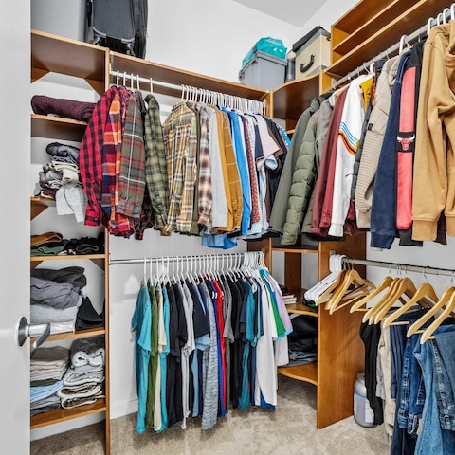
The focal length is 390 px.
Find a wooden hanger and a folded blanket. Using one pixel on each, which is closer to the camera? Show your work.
Wooden hanger: pixel (411, 302), depth ≈ 183.4 cm
Folded blanket: pixel (62, 107), depth ≈ 212.9 cm
Comparison: 183.4 < 212.9
Closer: wooden hanger
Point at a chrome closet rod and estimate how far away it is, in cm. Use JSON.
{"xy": [183, 88], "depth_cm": 248.7}
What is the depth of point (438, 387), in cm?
165.9
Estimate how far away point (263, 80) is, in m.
2.778
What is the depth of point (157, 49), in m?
2.745
